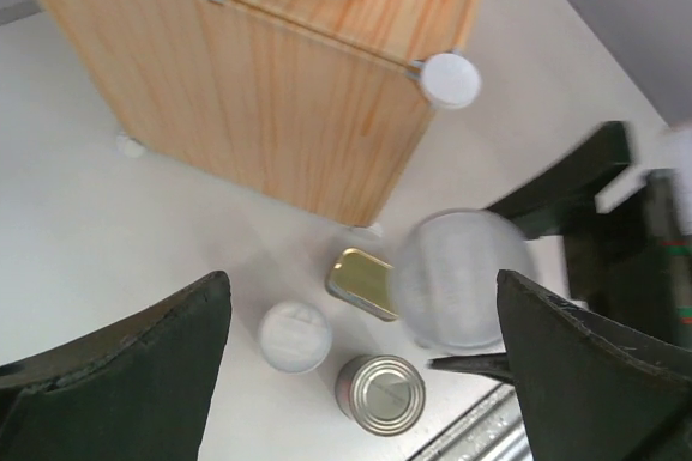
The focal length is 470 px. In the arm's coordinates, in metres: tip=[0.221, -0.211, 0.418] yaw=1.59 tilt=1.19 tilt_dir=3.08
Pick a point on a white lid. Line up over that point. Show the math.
White lid: at (295, 331)
Going straight down, the gripper lands at: (308, 344)
Offset right in the picture ~ -0.012 m
Offset up in the picture ~ 0.012 m
Picture right, in the arm's axes = (cos(yaw), sin(yaw)) = (cos(1.59), sin(1.59)) = (-0.019, 1.000)
Picture up, in the arm's axes = (-sin(yaw), cos(yaw)) = (-1.000, -0.019)
Move = offset right * picture right + offset up * picture up = -0.012 * (-0.019, 1.000) + 0.012 * (-1.000, -0.019) = (-0.012, -0.012) m
Goal = tip + move = (0.221, -0.211) + (-0.012, -0.012) = (0.209, -0.223) m
Distance to move = sqrt((-0.012)**2 + (-0.012)**2) = 0.017 m
Lined up before moving (within 0.02 m)? 0.017 < 0.02, so yes
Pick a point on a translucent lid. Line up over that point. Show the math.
Translucent lid: at (450, 261)
Going straight down, the gripper lands at: (308, 344)
Offset right in the picture ~ 0.047 m
Offset up in the picture ~ 0.021 m
Picture right, in the arm's axes = (cos(yaw), sin(yaw)) = (cos(1.59), sin(1.59)) = (-0.019, 1.000)
Picture up, in the arm's axes = (-sin(yaw), cos(yaw)) = (-1.000, -0.019)
Move = offset right * picture right + offset up * picture up = 0.047 * (-0.019, 1.000) + 0.021 * (-1.000, -0.019) = (-0.022, 0.047) m
Goal = tip + move = (0.221, -0.211) + (-0.022, 0.047) = (0.199, -0.164) m
Distance to move = sqrt((-0.022)**2 + 0.047**2) = 0.052 m
Lined up before moving (within 0.02 m)? 0.052 >= 0.02, so no
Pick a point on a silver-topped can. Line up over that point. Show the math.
Silver-topped can: at (380, 388)
Going straight down, the gripper lands at: (308, 344)
Offset right in the picture ~ 0.069 m
Offset up in the picture ~ -0.038 m
Picture right, in the arm's axes = (cos(yaw), sin(yaw)) = (cos(1.59), sin(1.59)) = (-0.019, 1.000)
Picture up, in the arm's axes = (-sin(yaw), cos(yaw)) = (-1.000, -0.019)
Move = offset right * picture right + offset up * picture up = 0.069 * (-0.019, 1.000) + (-0.038) * (-1.000, -0.019) = (0.037, 0.070) m
Goal = tip + move = (0.221, -0.211) + (0.037, 0.070) = (0.258, -0.141) m
Distance to move = sqrt(0.037**2 + 0.070**2) = 0.079 m
Lined up before moving (within 0.02 m)? 0.079 >= 0.02, so no
